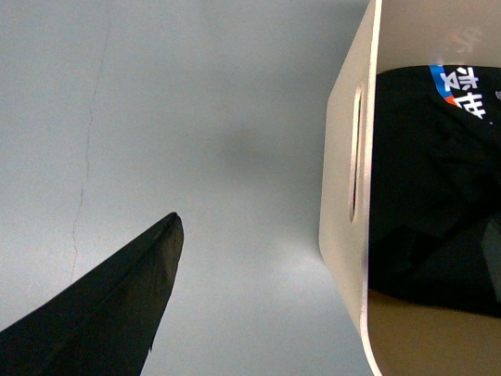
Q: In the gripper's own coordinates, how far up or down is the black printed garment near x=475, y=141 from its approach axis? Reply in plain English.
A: Move the gripper 9.2 cm down.
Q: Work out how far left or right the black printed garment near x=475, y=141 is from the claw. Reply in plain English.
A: Roughly 16.0 cm right.
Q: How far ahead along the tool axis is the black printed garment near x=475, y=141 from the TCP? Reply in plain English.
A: Something like 23.3 cm.
